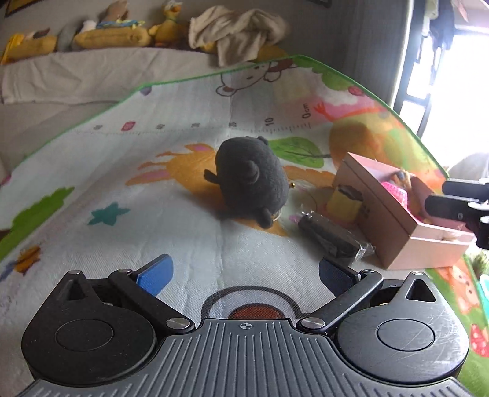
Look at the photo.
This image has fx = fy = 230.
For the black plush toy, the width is 6.6 cm.
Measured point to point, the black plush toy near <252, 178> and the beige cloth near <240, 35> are 91.6 cm apart.
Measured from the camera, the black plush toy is 20.0 cm away.
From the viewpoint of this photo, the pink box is 19.8 cm away.
